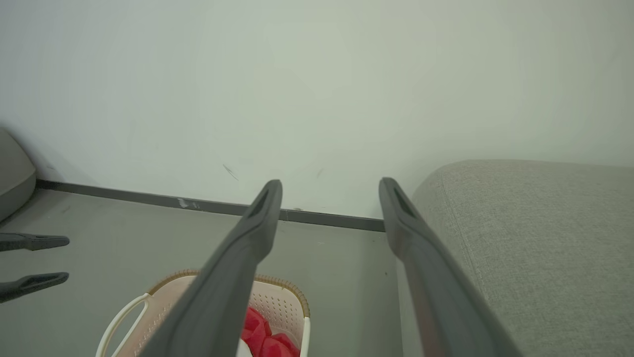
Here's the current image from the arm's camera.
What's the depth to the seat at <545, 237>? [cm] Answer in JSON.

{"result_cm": 22.3}

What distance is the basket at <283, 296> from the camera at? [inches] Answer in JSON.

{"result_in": 16.5}

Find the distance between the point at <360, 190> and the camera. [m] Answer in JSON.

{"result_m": 0.601}

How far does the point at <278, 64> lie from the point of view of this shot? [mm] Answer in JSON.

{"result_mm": 461}

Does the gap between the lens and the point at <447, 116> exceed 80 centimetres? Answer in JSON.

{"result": false}

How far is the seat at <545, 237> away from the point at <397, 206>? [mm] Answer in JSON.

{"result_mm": 234}

